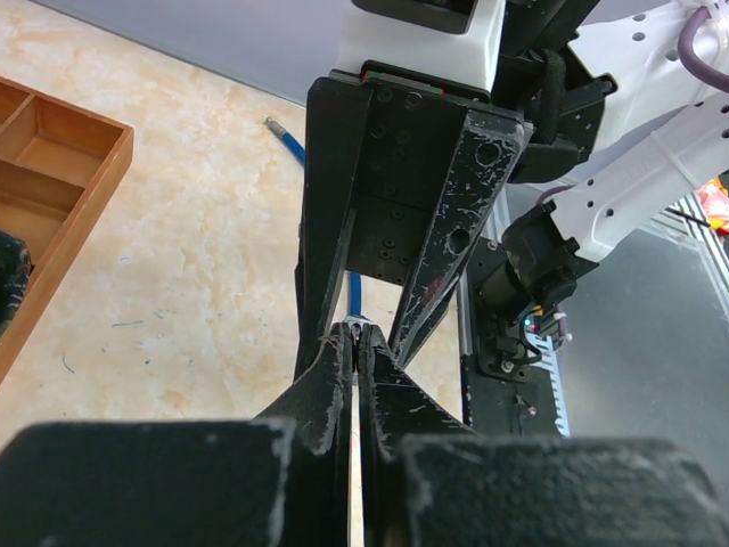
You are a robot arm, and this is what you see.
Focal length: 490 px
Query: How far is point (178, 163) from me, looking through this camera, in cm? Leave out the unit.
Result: 53.1
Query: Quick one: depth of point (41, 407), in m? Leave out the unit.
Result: 0.356
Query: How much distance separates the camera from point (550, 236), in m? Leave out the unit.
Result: 0.487
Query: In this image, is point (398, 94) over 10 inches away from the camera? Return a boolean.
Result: false
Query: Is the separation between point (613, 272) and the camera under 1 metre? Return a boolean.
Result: true
